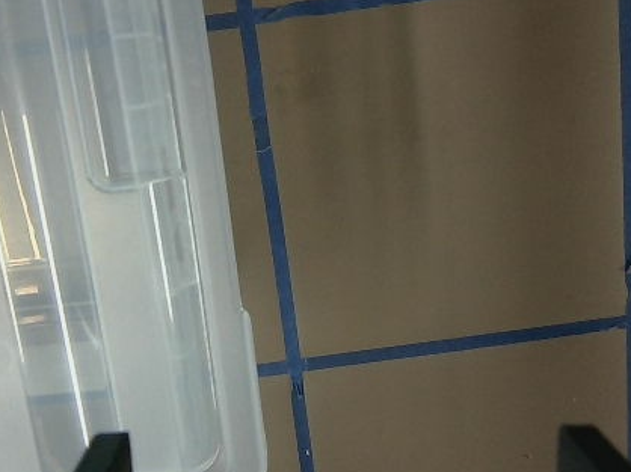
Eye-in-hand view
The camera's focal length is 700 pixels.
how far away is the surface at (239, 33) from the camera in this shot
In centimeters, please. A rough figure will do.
Somewhere near 43 cm.
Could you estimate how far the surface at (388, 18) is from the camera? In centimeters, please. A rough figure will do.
About 43 cm from the camera.
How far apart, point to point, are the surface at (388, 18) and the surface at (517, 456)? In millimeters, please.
Straight line: 329 mm.
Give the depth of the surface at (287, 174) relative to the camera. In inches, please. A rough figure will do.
18 in, roughly.
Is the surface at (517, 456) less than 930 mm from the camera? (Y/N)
Y
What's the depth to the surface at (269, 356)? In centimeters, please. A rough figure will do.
Roughly 50 cm.
